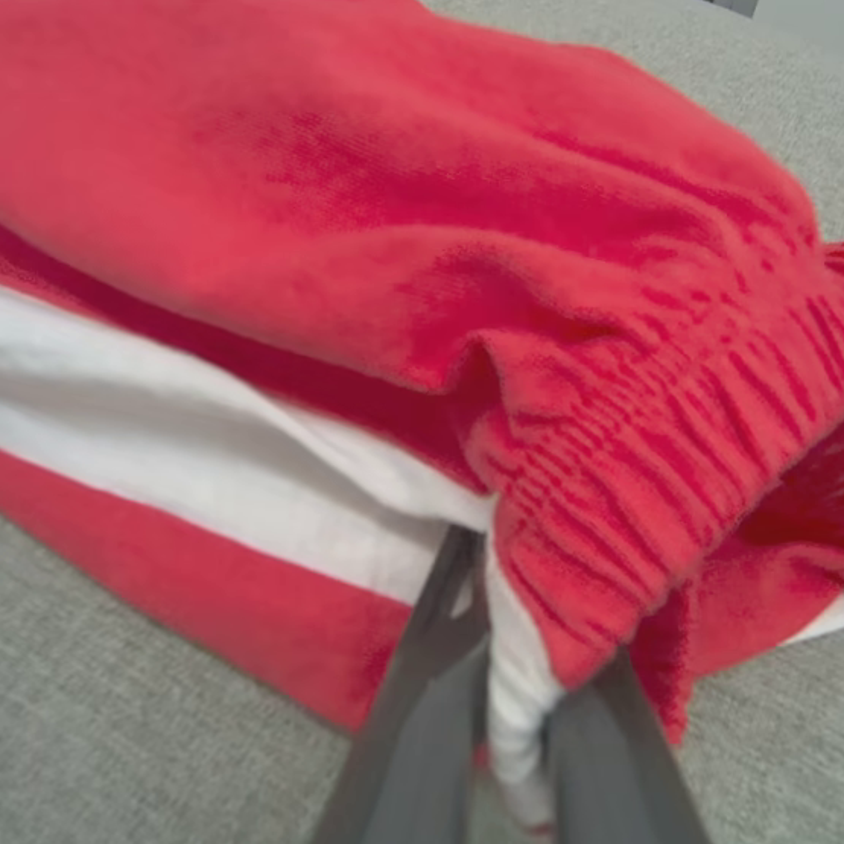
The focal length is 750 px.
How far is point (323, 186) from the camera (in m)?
0.114
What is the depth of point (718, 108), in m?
0.229
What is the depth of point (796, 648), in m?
0.128
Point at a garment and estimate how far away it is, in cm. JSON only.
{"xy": [283, 263], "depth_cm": 10.5}
